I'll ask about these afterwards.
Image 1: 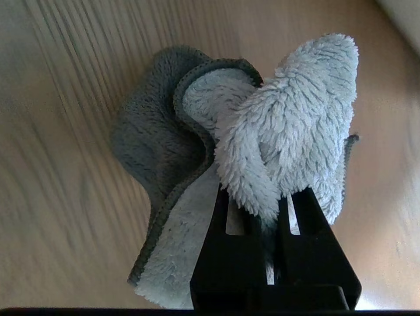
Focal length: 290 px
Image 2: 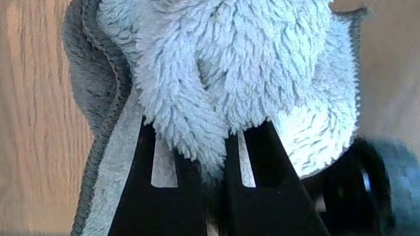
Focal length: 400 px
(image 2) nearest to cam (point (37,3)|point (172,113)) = point (172,113)
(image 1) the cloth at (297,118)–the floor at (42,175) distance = 15.6 cm
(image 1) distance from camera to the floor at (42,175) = 18.0 cm
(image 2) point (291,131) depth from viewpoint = 12.0 cm
